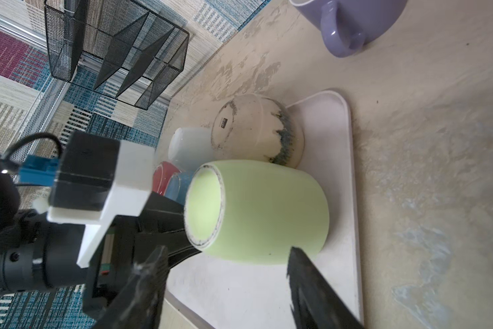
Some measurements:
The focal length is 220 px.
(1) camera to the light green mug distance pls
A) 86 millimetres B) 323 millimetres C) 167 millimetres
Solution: C
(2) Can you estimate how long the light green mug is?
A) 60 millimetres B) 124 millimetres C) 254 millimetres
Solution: B
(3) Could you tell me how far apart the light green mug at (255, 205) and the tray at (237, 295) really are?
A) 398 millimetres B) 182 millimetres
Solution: B
